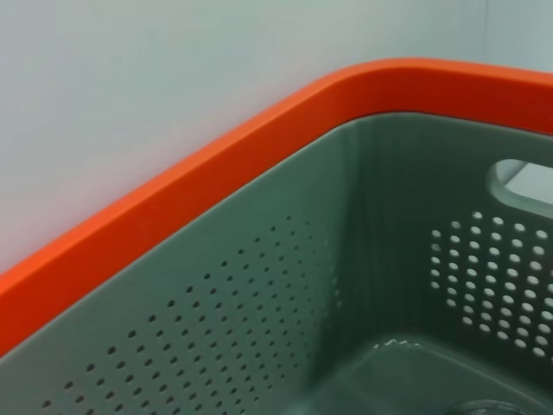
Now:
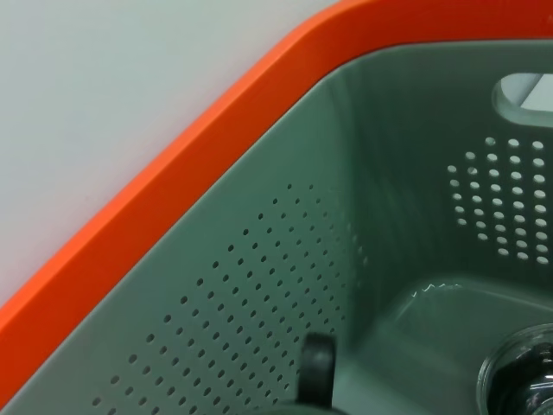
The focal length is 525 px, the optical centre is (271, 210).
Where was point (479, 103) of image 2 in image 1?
[474, 178]
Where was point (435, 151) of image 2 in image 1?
[425, 214]
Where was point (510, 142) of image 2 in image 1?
[494, 219]
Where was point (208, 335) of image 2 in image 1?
[184, 343]
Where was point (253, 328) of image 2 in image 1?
[226, 347]
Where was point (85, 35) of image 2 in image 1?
[143, 41]
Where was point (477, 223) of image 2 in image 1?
[448, 289]
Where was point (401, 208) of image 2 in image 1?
[382, 261]
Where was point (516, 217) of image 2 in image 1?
[486, 290]
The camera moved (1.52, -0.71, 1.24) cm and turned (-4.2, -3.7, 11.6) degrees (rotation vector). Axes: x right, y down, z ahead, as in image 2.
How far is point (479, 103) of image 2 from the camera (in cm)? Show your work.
Same point in image 1: (474, 178)
Lens distortion: small
Without the rotation = (474, 178) rotated by (4.2, 3.7, -11.6) degrees = (501, 93)
Shift in x = 501 - 479 = 22 px
Pixels from centre = 501 - 271 = 230 px
Depth = (focal length * move right - pixels from centre * move ahead) / shift = (525 * 1.52 - 230 * 1.24) / 22 = (798 - 285.2) / 22 = 512.8 / 22 = 23.3 cm
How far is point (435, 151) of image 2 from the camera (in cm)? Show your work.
Same point in image 1: (425, 214)
Lens distortion: small
Without the rotation = (425, 214) rotated by (4.2, 3.7, -11.6) degrees = (457, 140)
Shift in x = 457 - 435 = 22 px
Pixels from centre = 457 - 271 = 186 px
Depth = (focal length * move right - pixels from centre * move ahead) / shift = (525 * 1.52 - 186 * 1.24) / 22 = (798 - 230.64) / 22 = 567.36 / 22 = 25.8 cm
